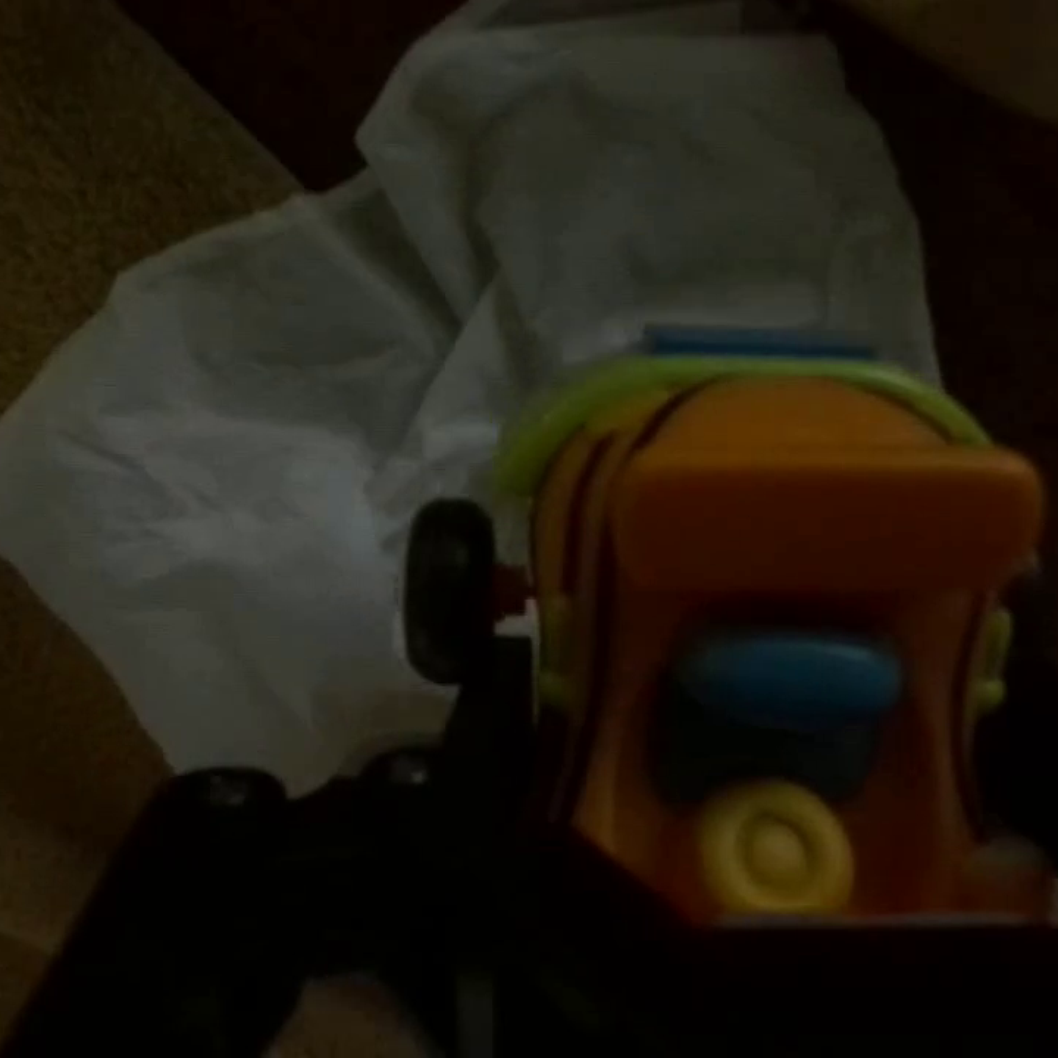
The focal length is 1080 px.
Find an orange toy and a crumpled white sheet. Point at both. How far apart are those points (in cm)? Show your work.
Orange toy: at (819, 523), depth ≈ 12.3 cm
Crumpled white sheet: at (216, 498), depth ≈ 20.0 cm
Difference in the image plane ≈ 9.3 cm
Depth difference = 20.0 − 12.3 = 7.7 cm
Total distance = √(difference in the image plane² + depth difference²) = √(9.3² + 7.7²) = 12.1 cm
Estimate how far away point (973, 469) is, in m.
0.121
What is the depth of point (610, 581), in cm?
13.1
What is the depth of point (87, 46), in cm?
19.5
